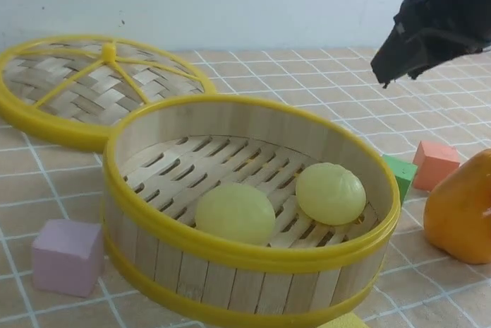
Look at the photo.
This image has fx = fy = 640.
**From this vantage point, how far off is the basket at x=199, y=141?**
Somewhere near 0.554 metres.

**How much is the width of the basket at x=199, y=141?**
Something like 0.195 metres.

